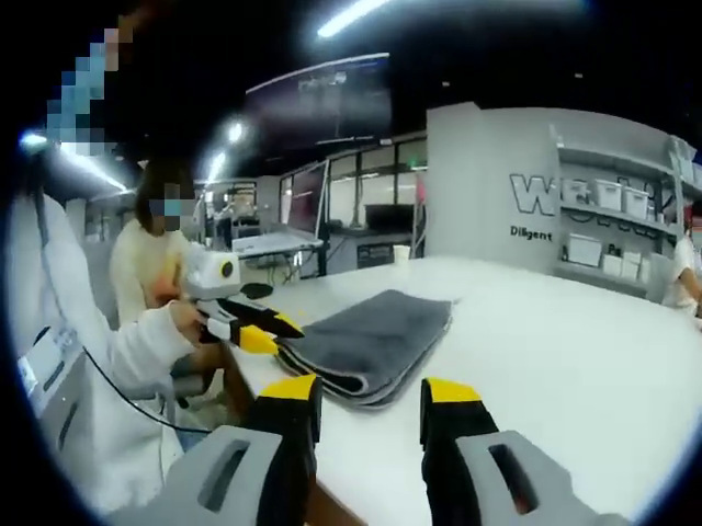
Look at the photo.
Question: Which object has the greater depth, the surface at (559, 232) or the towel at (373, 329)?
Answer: The surface at (559, 232).

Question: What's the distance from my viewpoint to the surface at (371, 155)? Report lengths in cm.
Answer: ~422.0 cm.

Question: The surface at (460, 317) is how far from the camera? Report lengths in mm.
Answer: ~488 mm.

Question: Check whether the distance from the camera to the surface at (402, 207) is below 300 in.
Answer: Yes.

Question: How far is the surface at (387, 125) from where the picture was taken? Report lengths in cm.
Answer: ~59.9 cm.

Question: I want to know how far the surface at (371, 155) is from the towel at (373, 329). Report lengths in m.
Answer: ~4.538 m.

